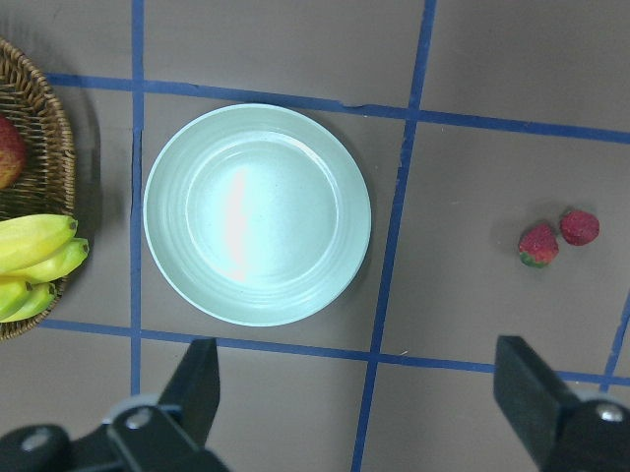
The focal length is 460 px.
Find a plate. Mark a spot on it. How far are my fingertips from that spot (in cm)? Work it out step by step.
Where the fingertips would meet: at (355, 346), depth ~ 15.9 cm
Plate: at (257, 199), depth ~ 41.3 cm
Forward = object depth - fingertip depth = 41.3 - 15.9 = 25.4 cm
Right of the fingertips ~ -7.0 cm
Down from the fingertips ~ -7.1 cm
Distance = sqrt(forward**2 + right**2 + down**2) = sqrt(25.4**2 + (-7.0)**2 + (-7.1)**2) = 27.3 cm
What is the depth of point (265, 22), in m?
0.38
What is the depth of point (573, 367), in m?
0.46
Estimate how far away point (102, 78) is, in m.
0.39
